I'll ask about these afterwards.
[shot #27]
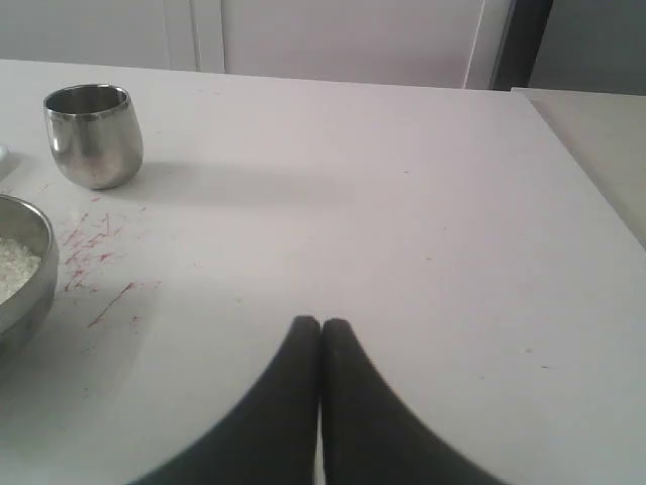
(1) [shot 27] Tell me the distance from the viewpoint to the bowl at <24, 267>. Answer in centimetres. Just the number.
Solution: 30.0
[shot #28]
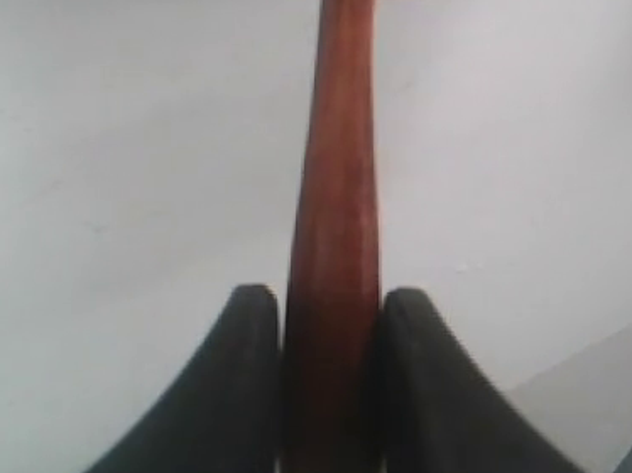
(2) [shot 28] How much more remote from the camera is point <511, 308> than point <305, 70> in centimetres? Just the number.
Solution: 20.0
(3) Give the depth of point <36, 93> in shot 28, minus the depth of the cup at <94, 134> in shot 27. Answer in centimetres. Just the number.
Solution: -21.2
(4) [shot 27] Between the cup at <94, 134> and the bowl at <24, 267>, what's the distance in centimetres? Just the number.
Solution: 15.4
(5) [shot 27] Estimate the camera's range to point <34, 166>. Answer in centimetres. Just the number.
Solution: 48.1
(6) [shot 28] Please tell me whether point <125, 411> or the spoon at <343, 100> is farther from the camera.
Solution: point <125, 411>
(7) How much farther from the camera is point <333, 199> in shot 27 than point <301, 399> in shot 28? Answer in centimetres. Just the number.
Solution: 34.4
